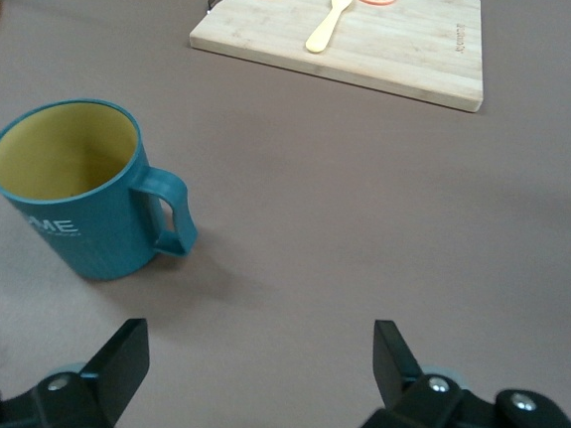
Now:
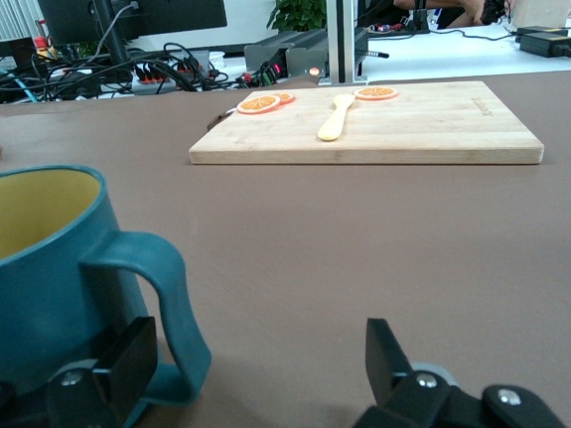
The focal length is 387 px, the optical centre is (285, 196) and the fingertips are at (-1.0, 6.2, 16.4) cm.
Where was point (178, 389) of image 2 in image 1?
[176, 247]
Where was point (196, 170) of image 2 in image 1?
[194, 55]
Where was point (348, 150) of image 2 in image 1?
[327, 67]
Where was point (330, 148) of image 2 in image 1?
[313, 61]
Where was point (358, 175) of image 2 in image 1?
[330, 92]
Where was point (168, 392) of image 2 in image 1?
[170, 248]
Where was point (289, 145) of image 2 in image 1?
[279, 50]
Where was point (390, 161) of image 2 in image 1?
[360, 83]
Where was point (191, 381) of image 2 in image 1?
[183, 244]
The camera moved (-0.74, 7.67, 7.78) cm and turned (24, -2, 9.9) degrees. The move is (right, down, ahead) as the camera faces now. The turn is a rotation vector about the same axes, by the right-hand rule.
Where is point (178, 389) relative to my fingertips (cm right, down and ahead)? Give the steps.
Same point in image 1: (176, 247)
Lens distortion: small
Without the rotation = (176, 247) rotated by (-24, 2, -9.9) degrees = (201, 452)
Shift in y = 452 - 389 = 63 px
Pixels from centre = 452 - 196 = 256 px
Depth = (focal length × move down - pixels from centre × move ahead) / shift = (387 × 7.67 - 256 × 7.78) / 63 = (2968.29 - 1991.68) / 63 = 976.61 / 63 = 15.5 cm
Right of the camera = (x - centre x) × depth / focal length = (178 - 285) × 15.5 / 387 = -4.3 cm
Down from the camera = (y - centre y) × depth / focal length = (389 - 196) × 15.5 / 387 = 7.7 cm
From the fingertips = (right, down, depth) - fingertips = (-4.3, 7.7, 15.5) - (-1.0, 6.2, 16.4) = (-3.3, 1.5, -0.9) cm
Between the fingers? maybe
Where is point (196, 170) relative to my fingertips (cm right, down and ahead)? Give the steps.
Same point in image 1: (194, 55)
Lens distortion: small
Without the rotation = (194, 55) rotated by (-24, 2, -9.9) degrees = (205, 238)
Shift in y = 238 - 170 = 68 px
Pixels from centre = 238 - 196 = 42 px
Depth = (focal length × move down - pixels from centre × move ahead) / shift = (387 × 7.67 - 42 × 7.78) / 68 = (2968.29 - 326.76) / 68 = 2641.53 / 68 = 38.8 cm
Right of the camera = (x - centre x) × depth / focal length = (196 - 285) × 38.8 / 387 = -8.9 cm
Down from the camera = (y - centre y) × depth / focal length = (170 - 196) × 38.8 / 387 = -2.6 cm
From the fingertips = (right, down, depth) - fingertips = (-8.9, -2.6, 38.8) - (-1.0, 6.2, 16.4) = (-7.9, -8.8, 22.4) cm
Between the fingers? no
